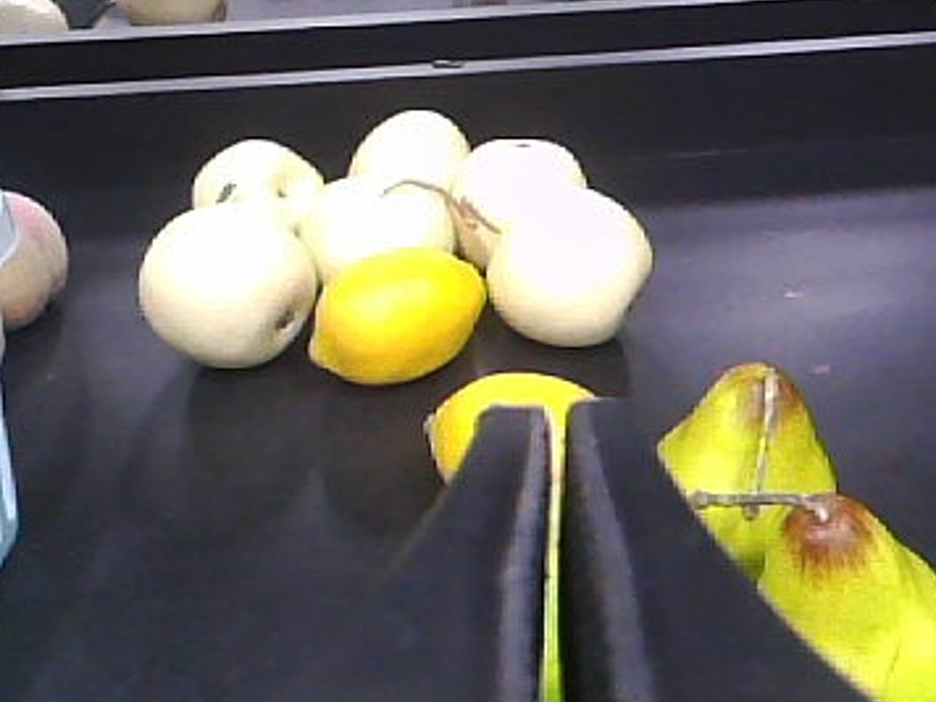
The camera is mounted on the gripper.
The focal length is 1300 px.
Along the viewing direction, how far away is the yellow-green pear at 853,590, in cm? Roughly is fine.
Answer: Approximately 40 centimetres
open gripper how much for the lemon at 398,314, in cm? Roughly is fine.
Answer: Approximately 7 centimetres
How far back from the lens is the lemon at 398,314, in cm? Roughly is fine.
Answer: Approximately 63 centimetres
